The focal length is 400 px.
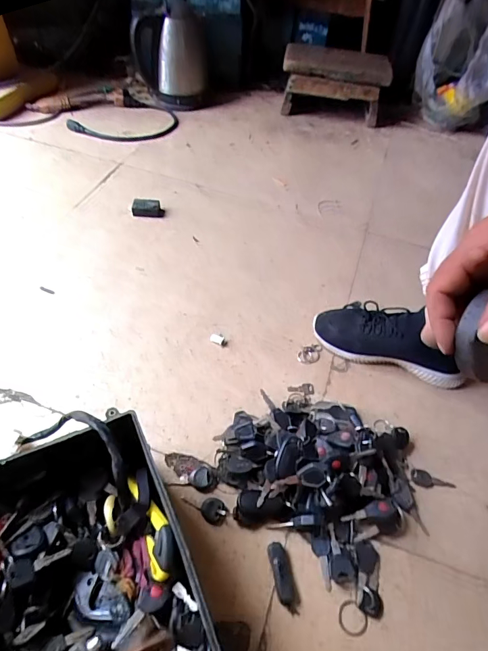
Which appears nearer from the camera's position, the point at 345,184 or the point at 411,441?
the point at 411,441

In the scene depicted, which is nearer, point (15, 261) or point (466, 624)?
point (466, 624)

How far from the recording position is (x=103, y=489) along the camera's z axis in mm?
450

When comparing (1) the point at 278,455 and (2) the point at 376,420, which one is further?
(2) the point at 376,420

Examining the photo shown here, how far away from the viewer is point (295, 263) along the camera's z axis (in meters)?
0.784

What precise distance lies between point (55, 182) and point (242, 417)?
27.17 inches

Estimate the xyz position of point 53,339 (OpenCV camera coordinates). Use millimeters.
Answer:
(-309, 22, 652)

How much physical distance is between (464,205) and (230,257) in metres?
0.425

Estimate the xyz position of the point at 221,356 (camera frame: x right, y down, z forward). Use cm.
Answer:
(-3.6, 5.0, 64.8)

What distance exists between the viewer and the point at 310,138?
113.4 cm

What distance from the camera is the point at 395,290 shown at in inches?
29.95

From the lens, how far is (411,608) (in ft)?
1.518

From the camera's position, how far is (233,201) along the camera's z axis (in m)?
0.906

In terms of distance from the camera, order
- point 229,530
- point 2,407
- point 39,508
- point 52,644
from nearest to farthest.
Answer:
1. point 52,644
2. point 39,508
3. point 229,530
4. point 2,407

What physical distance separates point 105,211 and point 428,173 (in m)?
0.856

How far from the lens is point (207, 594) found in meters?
0.458

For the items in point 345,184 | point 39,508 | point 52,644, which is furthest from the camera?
point 345,184

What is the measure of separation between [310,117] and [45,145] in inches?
28.17

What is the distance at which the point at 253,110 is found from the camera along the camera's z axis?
3.876ft

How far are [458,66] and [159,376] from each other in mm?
1467

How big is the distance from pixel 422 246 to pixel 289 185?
1.090 ft

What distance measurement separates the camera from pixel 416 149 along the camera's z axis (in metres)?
1.149

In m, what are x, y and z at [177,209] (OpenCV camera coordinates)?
(-0.141, -0.246, 0.849)
